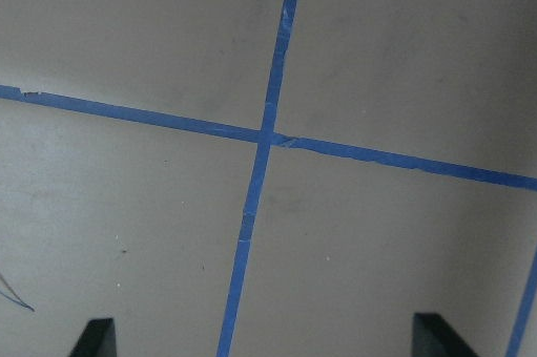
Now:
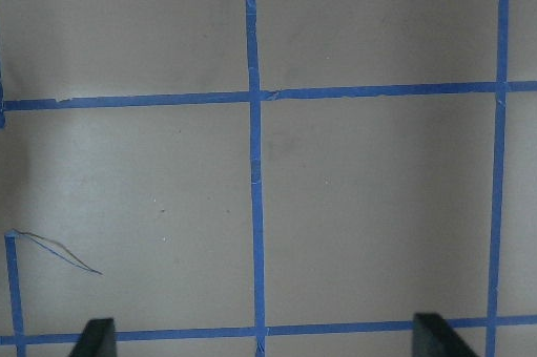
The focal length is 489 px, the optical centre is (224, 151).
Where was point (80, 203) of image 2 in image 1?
[25, 221]
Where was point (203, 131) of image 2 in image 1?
[194, 167]
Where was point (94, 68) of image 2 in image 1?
[75, 62]
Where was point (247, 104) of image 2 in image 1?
[254, 145]
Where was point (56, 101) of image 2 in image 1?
[20, 91]
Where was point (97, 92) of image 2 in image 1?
[73, 92]
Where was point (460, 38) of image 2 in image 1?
[526, 122]
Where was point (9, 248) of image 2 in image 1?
out of view
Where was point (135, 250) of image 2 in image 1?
[80, 291]
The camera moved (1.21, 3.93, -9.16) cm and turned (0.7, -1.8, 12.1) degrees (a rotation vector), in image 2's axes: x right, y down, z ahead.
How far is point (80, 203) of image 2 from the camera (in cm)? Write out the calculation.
Match in image 1: (25, 221)
Lens distortion: small
Without the rotation = (25, 221) rotated by (-0.7, 1.8, -12.1) degrees = (62, 264)
Shift in y = 264 - 203 = 61 px
Pixels from centre = 264 - 151 = 113 px
Depth = (focal length * move down - pixels from centre * move ahead) / shift = (489 * 3.93 - 113 * (-9.16)) / 61 = (1921.77 - (-1035.08)) / 61 = 2956.85 / 61 = 48.5 cm
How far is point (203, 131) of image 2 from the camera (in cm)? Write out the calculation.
Match in image 1: (194, 167)
Lens distortion: small
Without the rotation = (194, 167) rotated by (-0.7, 1.8, -12.1) degrees = (214, 177)
Shift in y = 177 - 131 = 46 px
Pixels from centre = 177 - 151 = 26 px
Depth = (focal length * move down - pixels from centre * move ahead) / shift = (489 * 3.93 - 26 * (-9.16)) / 46 = (1921.77 - (-238.16)) / 46 = 2159.93 / 46 = 47.0 cm
